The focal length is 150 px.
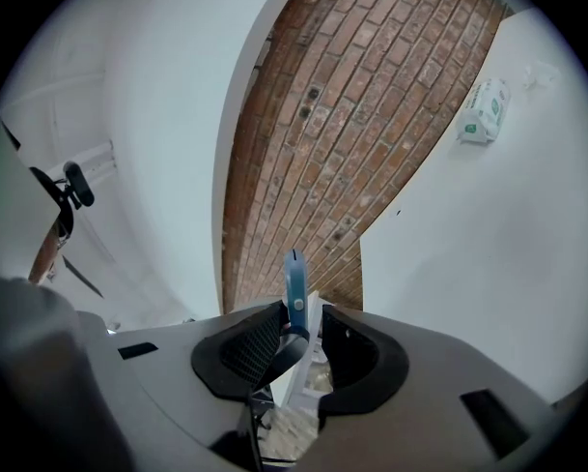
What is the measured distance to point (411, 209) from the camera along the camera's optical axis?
0.34m

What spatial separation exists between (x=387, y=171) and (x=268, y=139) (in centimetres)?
45.5

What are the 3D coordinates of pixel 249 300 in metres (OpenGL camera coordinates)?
(-0.484, -0.698, -1.473)

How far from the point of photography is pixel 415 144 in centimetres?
34.6

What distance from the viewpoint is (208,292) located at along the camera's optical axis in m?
1.43

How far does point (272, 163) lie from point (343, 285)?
77.6cm

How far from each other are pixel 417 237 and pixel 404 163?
28.6cm

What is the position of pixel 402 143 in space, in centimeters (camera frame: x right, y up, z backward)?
(35.4, 30.5, -36.3)

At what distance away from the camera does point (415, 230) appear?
30.1 cm

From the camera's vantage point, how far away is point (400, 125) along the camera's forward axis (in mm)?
333

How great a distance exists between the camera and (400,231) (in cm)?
35.9

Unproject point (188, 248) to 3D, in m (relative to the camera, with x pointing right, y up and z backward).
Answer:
(-0.782, -0.090, -0.948)

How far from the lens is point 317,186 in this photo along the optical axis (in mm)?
554

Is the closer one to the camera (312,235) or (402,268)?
(402,268)

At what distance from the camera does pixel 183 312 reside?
3.02 metres

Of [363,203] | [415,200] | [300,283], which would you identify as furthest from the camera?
[363,203]

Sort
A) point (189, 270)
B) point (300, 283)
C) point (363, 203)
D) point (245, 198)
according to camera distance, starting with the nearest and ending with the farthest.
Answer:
point (300, 283)
point (363, 203)
point (245, 198)
point (189, 270)

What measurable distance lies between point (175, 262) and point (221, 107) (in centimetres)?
155.1

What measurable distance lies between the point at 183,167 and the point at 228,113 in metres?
0.33

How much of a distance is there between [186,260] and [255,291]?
0.68 metres

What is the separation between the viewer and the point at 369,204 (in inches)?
20.68

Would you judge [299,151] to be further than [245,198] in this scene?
No

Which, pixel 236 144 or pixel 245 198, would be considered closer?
pixel 236 144
